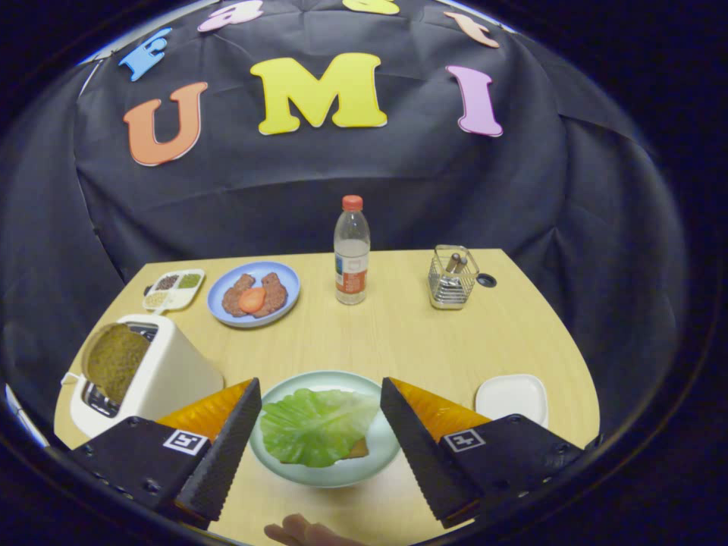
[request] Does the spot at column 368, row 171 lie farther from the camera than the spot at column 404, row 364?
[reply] yes
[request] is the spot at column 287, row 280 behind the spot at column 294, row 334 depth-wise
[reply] yes
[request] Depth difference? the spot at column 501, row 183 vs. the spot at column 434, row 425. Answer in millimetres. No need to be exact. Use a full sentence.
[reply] Measured from the camera, the spot at column 501, row 183 sits behind the spot at column 434, row 425 by 609 mm.
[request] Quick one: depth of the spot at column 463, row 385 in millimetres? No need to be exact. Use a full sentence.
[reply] Along the camera's viewing axis, the spot at column 463, row 385 is 320 mm out.
